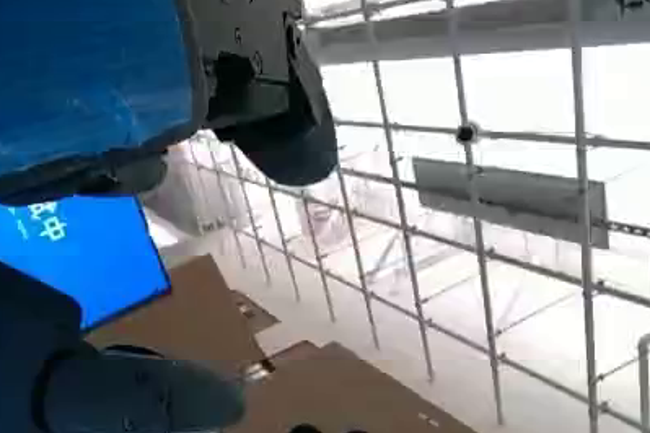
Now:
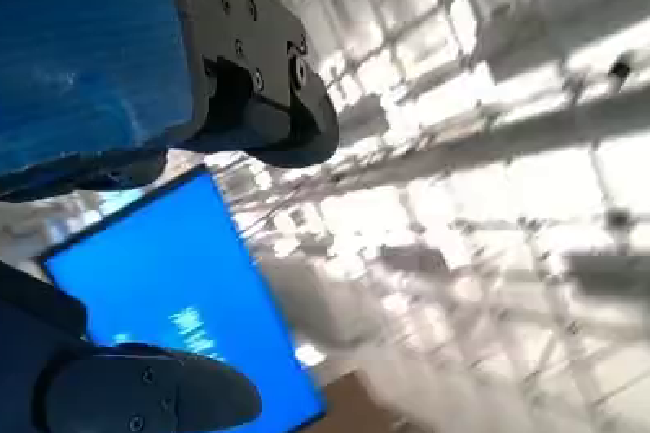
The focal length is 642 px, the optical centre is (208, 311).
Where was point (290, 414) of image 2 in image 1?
[136, 289]
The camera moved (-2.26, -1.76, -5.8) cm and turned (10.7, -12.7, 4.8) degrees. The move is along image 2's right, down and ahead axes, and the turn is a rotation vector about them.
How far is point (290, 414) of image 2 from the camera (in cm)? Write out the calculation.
Match in image 1: (136, 289)
Lens distortion: small
Corrected for the turn = (136, 289) rotated by (-10.7, 12.7, -4.8) degrees = (283, 410)
Parallax in x = 283 - 290 = -7 px, too small to triangulate
Estimated depth ≈ 122.0 cm
